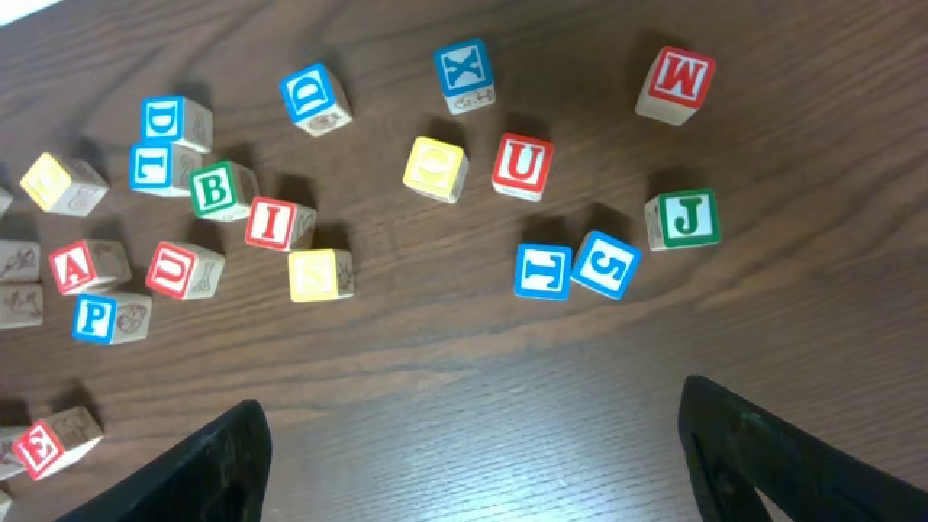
Question: The yellow cube @ (437,167): how wide? Reply in plain English.
Answer: The yellow cube @ (437,167): about 1.3 inches.

Question: Can I get the width of the blue-edged block @ (543,260)? Reply in plain English.
Answer: Maybe 1.1 inches.

Question: What's the straight distance from the blue-edged block @ (543,260) over to the yellow cube @ (437,167)? Reply in plain English.
Answer: That's roughly 3.2 inches.

